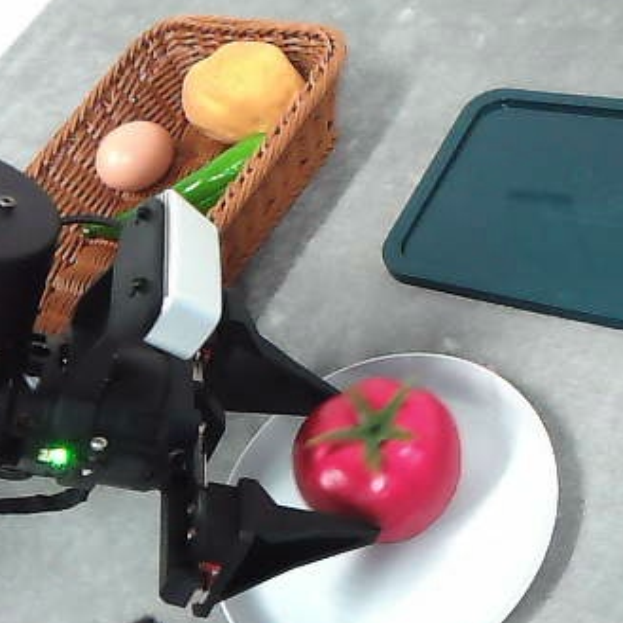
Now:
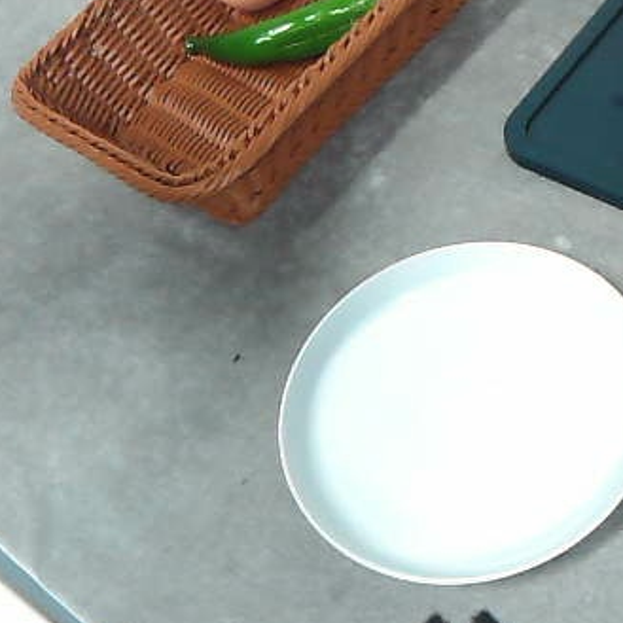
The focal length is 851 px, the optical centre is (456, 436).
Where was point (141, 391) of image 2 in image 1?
[81, 558]
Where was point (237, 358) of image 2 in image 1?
hidden
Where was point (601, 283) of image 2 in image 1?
[488, 375]
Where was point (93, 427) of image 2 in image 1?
[40, 602]
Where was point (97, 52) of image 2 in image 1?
hidden
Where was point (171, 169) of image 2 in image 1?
hidden
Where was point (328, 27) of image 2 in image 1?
[207, 193]
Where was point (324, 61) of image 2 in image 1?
hidden
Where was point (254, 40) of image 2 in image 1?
hidden
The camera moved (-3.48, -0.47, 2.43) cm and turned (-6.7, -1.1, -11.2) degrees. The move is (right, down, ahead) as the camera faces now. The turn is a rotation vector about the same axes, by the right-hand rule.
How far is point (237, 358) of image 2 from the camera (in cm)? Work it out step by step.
Match in image 1: hidden, so can't triangulate
Depth by eye ~ 47.2 cm
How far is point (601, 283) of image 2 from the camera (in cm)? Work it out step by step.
Match in image 1: (488, 375)
Lens distortion: small
Corrected for the turn = (488, 375) rotated by (6.7, 1.1, 11.2) degrees = (526, 283)
Shift in x = 526 - 601 = -75 px
Pixels from centre = 526 - 456 = 70 px
Depth = (focal length * move right - pixels from centre * move ahead) / shift = (851 * (-3.48) - 70 * 2.43) / (-75) = (-2961.48 - 170.1) / (-75) = -3131.58 / (-75) = 41.8 cm
